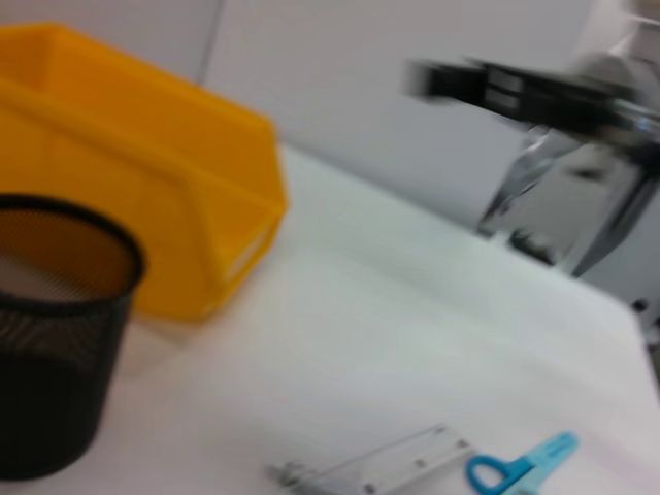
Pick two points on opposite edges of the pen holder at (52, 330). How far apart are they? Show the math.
Real size ≈ 12.2 cm
Opposite edges: (72, 205), (72, 463)
Size in the image = 463 - 205 = 258 px
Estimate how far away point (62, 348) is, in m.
0.252
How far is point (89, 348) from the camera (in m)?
0.262
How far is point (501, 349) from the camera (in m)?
0.550
